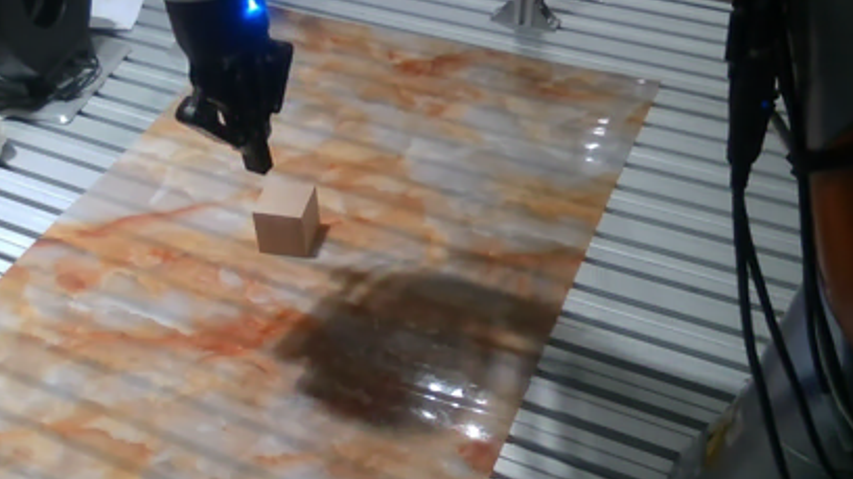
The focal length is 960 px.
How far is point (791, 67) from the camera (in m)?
0.517
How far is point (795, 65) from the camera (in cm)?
51.0
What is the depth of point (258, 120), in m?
0.809
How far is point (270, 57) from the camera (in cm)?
79.9
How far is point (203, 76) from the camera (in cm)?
73.6
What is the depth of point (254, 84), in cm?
78.2
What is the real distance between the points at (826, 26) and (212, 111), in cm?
44.7
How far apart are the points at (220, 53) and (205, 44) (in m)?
0.012
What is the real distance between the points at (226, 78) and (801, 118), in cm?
42.9
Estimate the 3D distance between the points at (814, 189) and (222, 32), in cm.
42.7
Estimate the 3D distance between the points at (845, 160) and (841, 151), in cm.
0.5
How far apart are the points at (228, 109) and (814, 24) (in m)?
0.456
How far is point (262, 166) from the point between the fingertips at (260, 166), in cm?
1.6
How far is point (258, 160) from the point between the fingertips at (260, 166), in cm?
2.1
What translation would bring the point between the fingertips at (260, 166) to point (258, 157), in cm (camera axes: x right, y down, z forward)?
0.1, -0.3, -2.3
